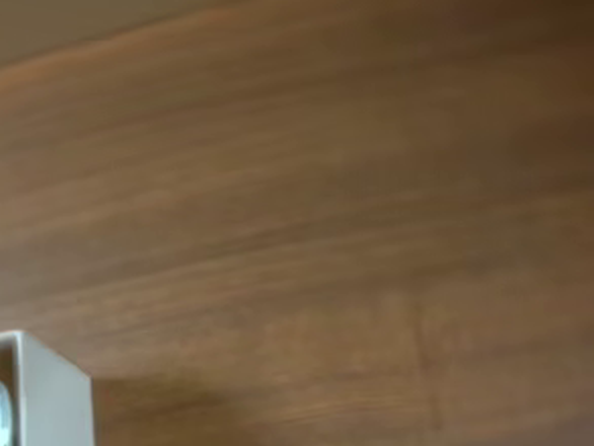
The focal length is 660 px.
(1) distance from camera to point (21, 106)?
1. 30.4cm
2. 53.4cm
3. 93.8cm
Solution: 2.
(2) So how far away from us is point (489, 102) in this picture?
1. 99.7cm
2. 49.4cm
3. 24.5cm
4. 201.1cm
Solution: 2.
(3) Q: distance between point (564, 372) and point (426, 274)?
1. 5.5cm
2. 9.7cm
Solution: 2.
